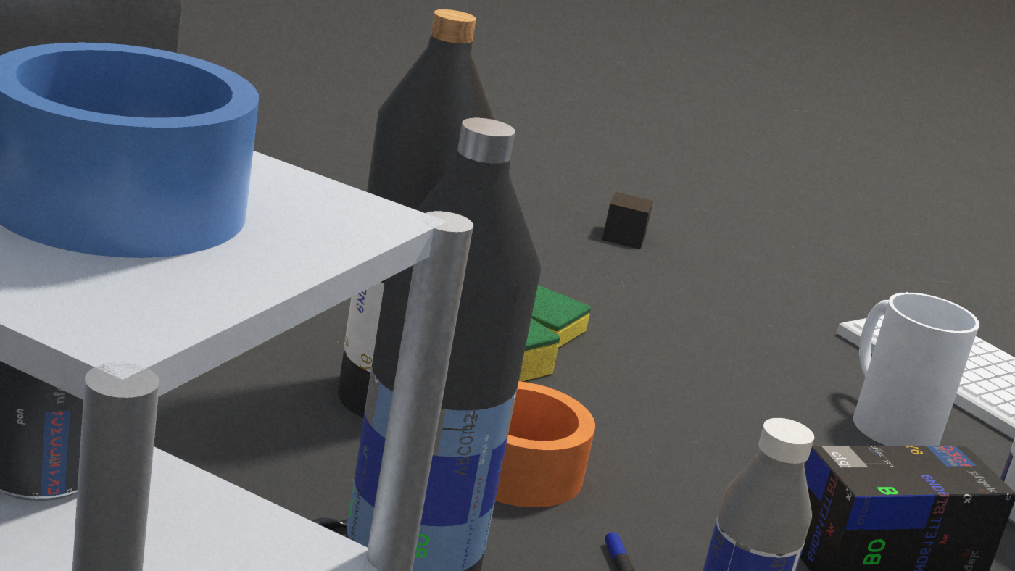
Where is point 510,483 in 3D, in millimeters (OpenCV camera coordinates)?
(2, 141, 1041)

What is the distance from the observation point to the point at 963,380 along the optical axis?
52.92 inches

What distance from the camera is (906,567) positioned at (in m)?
1.028

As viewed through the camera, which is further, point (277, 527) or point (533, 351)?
point (533, 351)

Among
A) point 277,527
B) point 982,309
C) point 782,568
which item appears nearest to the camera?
point 277,527

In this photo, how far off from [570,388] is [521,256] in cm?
42.3

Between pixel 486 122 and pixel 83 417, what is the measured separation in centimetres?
42.8

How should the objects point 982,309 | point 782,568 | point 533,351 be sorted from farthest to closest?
1. point 982,309
2. point 533,351
3. point 782,568

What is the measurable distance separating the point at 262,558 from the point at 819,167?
4.682 feet

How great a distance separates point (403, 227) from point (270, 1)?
1737mm

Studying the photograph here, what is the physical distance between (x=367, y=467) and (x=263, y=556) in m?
0.234

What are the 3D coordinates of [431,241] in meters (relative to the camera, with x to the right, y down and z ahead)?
(-0.030, -0.017, 0.584)

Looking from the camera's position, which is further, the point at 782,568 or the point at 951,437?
the point at 951,437

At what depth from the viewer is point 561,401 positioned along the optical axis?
3.616ft

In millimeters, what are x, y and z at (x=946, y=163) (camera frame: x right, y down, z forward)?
(619, -172, 2067)

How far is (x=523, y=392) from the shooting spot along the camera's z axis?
1.110 metres

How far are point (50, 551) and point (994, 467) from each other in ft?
2.830

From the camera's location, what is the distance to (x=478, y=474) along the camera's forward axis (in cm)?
86.6

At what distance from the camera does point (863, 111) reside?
225.0 cm

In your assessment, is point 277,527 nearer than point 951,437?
Yes

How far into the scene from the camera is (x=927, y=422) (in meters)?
1.223

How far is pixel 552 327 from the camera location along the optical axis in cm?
128.0

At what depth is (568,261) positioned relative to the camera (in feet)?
4.874
